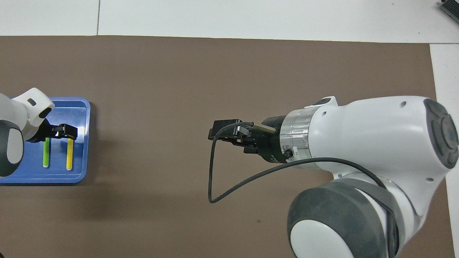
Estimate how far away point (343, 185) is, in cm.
28.8
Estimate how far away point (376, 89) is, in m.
0.921
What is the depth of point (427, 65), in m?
0.929
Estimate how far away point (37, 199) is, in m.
0.849
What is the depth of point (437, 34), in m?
0.942
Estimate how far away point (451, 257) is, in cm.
84.1
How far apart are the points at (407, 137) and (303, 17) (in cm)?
82.1
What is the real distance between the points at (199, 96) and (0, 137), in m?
0.548
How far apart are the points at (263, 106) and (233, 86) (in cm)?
12.0
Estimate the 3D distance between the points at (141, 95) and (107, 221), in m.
0.413
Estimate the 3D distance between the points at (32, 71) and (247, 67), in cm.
71.4
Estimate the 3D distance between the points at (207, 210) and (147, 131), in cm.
31.7
